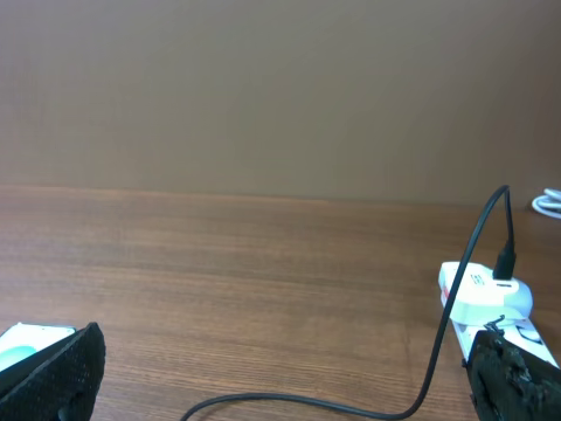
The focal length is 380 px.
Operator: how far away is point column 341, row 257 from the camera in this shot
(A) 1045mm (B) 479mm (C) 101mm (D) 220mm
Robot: (B) 479mm
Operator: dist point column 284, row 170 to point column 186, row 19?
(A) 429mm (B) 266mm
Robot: (B) 266mm
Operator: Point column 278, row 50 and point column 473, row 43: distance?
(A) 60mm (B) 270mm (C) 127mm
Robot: (B) 270mm
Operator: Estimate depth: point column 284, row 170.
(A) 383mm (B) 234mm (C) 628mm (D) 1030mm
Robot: (C) 628mm
